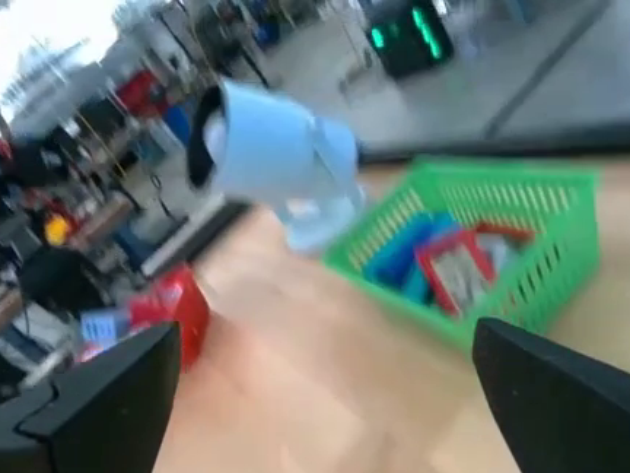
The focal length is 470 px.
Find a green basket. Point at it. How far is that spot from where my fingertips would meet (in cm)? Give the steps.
Where the fingertips would meet: at (334, 340), depth ≈ 10.9 cm
Green basket: at (534, 197), depth ≈ 28.3 cm
Forward = object depth − fingertip depth = 28.3 − 10.9 = 17.4 cm
Right of the fingertips ≈ 13.8 cm
Down from the fingertips ≈ -5.6 cm
Straight-line distance = √(forward² + right² + down²) = √(17.4² + 13.8² + (-5.6)²) = 22.9 cm
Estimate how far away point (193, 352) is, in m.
0.489
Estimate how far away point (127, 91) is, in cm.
583.0
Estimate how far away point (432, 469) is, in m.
0.241
